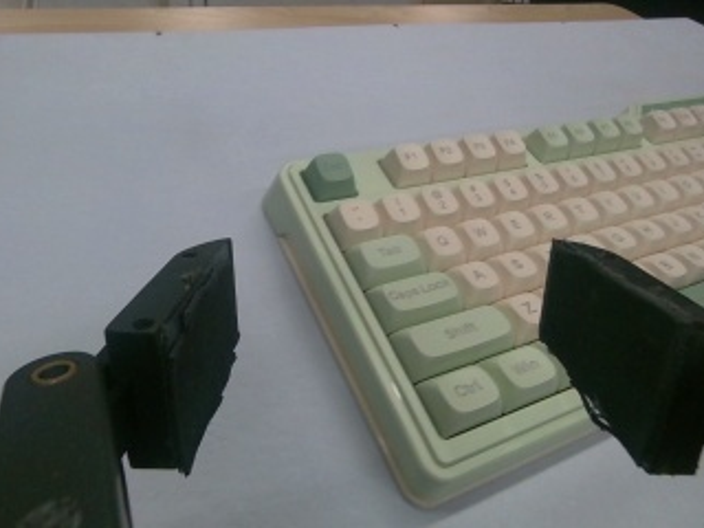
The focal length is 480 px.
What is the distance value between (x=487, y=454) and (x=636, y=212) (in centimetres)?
15.0

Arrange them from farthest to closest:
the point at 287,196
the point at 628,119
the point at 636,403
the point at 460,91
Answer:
the point at 460,91
the point at 628,119
the point at 287,196
the point at 636,403

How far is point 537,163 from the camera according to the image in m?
0.241

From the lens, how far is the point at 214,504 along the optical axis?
0.454ft

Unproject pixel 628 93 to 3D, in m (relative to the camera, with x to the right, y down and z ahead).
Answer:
(0.226, -0.140, 0.394)

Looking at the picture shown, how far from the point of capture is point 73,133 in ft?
0.807

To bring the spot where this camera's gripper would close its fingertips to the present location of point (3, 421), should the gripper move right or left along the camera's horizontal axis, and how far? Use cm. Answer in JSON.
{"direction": "left", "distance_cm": 5.0}

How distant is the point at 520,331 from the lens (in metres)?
0.166

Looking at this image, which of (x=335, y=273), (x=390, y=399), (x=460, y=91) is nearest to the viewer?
(x=390, y=399)

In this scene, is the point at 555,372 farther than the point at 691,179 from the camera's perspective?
No

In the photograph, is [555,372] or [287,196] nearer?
[555,372]

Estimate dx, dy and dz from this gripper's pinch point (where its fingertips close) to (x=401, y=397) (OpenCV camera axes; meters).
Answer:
(0.008, 0.039, 0.036)

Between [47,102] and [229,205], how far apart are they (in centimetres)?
13.3

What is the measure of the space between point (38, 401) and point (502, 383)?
5.01 inches

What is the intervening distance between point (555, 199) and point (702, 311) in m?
0.159

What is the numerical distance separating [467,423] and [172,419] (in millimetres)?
98

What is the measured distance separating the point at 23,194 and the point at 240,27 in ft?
0.800

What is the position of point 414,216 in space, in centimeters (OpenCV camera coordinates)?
(2.5, -1.9, 18.9)

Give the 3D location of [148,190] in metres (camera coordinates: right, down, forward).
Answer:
(-0.097, -0.035, 0.226)

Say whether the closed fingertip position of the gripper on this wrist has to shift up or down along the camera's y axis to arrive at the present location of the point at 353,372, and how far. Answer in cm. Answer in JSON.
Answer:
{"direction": "down", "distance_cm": 3.6}

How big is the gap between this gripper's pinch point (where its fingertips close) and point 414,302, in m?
0.054

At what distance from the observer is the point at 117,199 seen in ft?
0.718

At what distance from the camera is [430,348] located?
0.496 feet

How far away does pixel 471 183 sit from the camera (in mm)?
209

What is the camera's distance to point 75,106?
262mm

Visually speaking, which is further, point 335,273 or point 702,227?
point 702,227

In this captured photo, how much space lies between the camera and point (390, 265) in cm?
17.2
